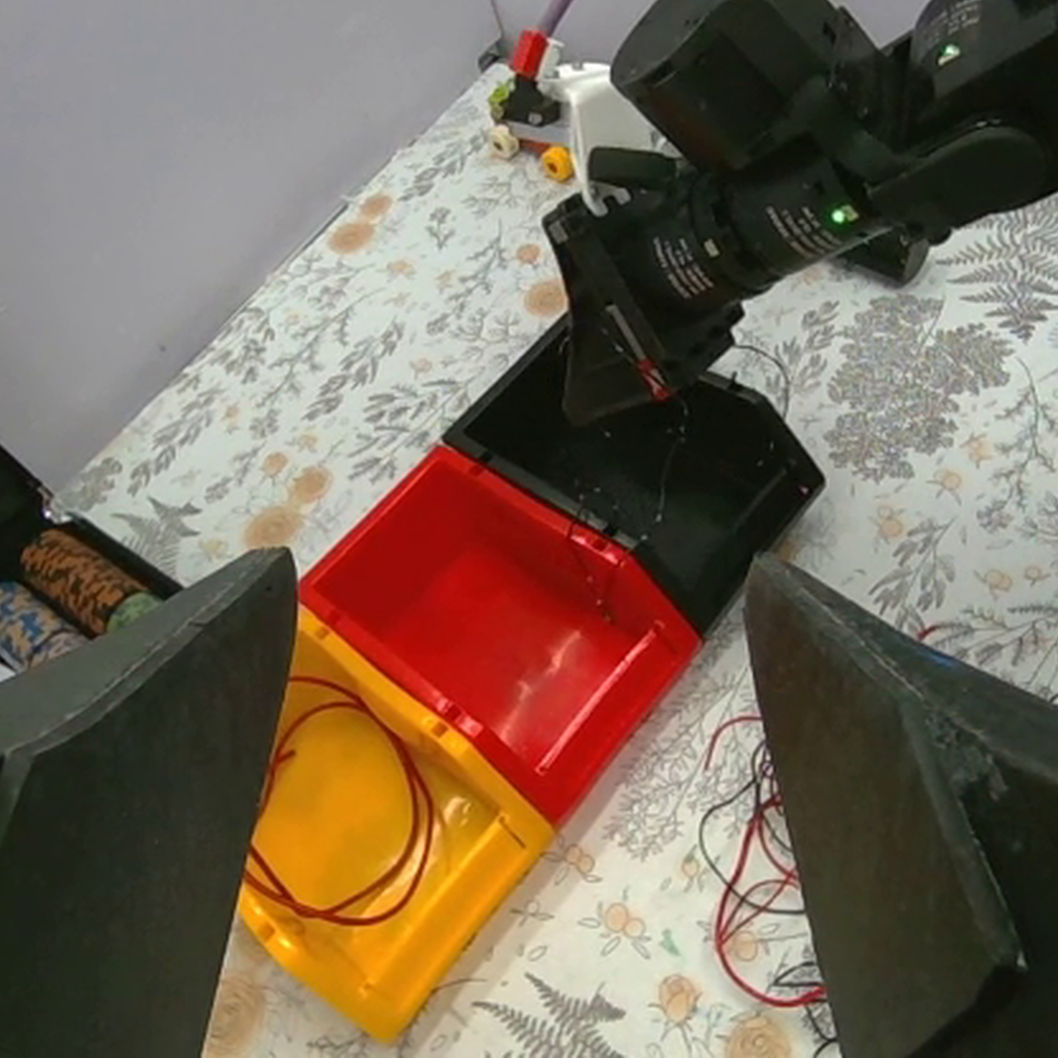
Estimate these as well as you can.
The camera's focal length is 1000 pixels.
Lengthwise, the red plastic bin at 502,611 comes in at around 18 centimetres.
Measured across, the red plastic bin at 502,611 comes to 12 centimetres.
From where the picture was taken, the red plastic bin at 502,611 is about 59 centimetres away.
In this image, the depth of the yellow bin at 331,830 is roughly 53 centimetres.
